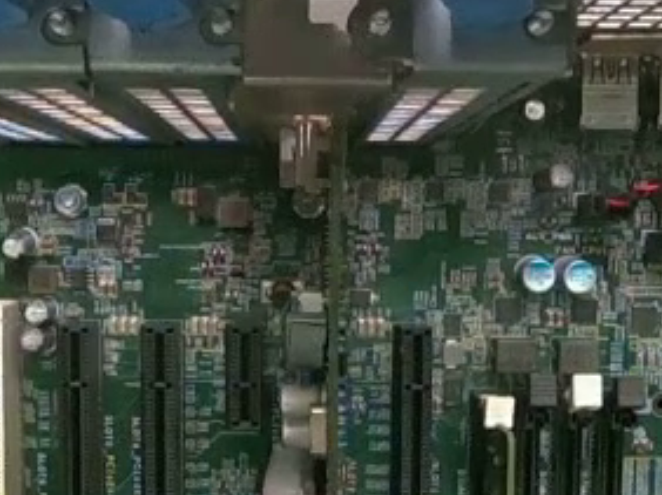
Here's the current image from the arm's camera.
How much is the distance from the green motherboard seen at (245, 263) to point (646, 280)?
~0.099 m
How far is the green motherboard seen at (245, 263) from me, looking through this camera?
It's roughly 0.227 m from the lens.
which is deeper point (191, 465) or point (163, 78)
Point (191, 465) is further away.
So how far away from us is point (635, 193) in this picture?
Roughly 0.206 m from the viewpoint.
Need depth of point (437, 324) from the camera.
Depth: 0.228 m.
What is the depth value of point (348, 355)?
It's 0.227 m away.
